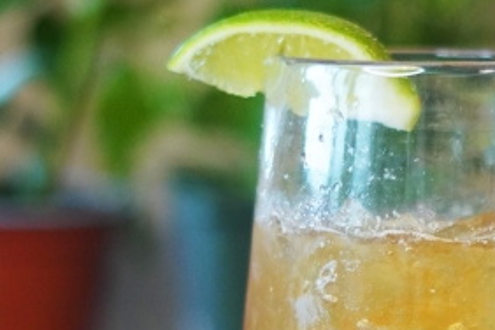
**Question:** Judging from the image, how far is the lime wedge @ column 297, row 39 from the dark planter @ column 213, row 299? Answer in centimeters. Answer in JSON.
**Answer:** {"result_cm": 29.2}

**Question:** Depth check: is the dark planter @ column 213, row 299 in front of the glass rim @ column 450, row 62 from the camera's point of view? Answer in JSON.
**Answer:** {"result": false}

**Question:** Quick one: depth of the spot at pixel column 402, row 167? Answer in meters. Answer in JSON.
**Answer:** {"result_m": 0.450}

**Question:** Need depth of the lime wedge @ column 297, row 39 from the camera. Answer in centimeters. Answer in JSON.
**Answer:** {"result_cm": 46.7}

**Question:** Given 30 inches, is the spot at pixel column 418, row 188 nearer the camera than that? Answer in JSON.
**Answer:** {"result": true}

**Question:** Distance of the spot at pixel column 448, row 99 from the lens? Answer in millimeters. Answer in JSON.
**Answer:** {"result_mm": 448}

